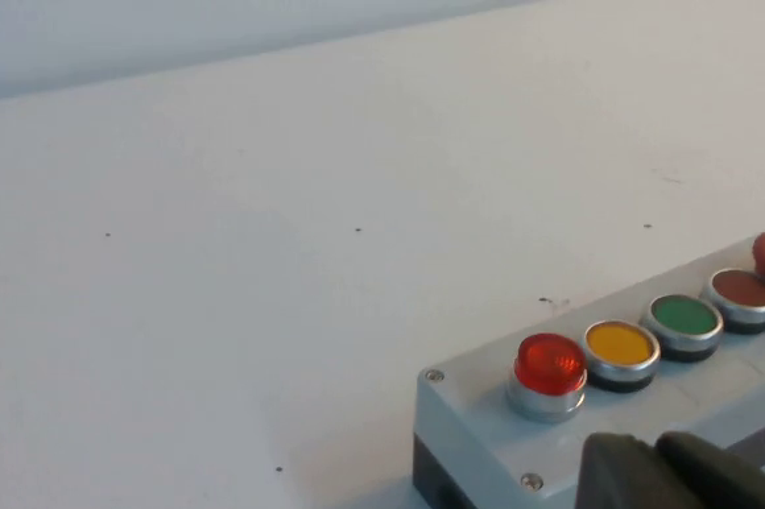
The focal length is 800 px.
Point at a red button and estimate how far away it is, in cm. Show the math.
Position in the image: (549, 368)
Edges: (515, 364), (584, 364)
Apparent span = 584 − 515 = 69 px
Physical span ≈ 2.4 cm
Depth = focal length × physical span ÷ apparent span = 800 × 2.4 ÷ 69 = 27.8 cm
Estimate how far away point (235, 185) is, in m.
0.538
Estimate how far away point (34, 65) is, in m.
0.603
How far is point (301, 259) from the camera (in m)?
0.479
